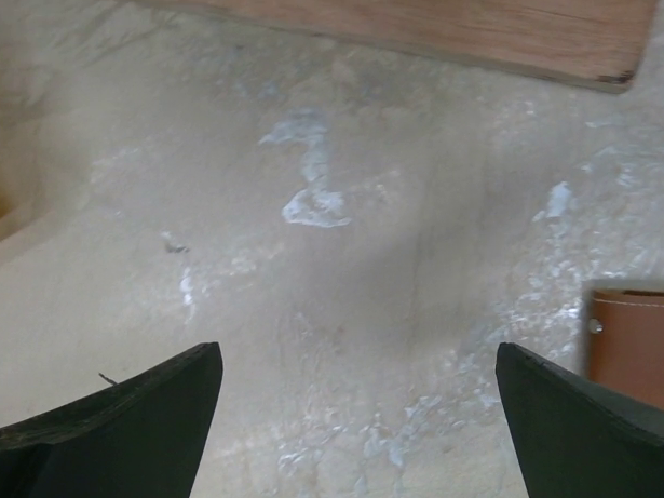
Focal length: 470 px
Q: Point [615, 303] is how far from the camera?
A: Approx. 19.2 cm.
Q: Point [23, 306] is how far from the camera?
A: Approx. 27.5 cm.
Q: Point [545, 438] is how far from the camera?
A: Approx. 8.6 cm.
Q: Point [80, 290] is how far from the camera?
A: Approx. 26.5 cm.
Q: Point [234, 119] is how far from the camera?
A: Approx. 23.1 cm.
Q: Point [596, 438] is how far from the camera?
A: Approx. 6.8 cm.
